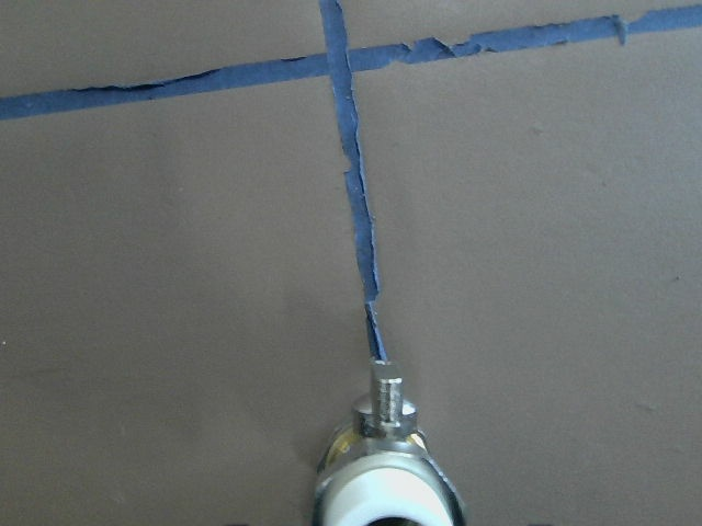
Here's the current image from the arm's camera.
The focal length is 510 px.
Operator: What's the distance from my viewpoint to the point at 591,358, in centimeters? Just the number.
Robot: 21.9
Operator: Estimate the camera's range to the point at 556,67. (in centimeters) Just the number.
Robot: 22.7
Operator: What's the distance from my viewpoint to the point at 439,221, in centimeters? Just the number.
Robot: 22.2
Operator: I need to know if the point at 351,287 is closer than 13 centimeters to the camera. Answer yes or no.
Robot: No
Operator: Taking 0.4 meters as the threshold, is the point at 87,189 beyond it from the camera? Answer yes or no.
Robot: No
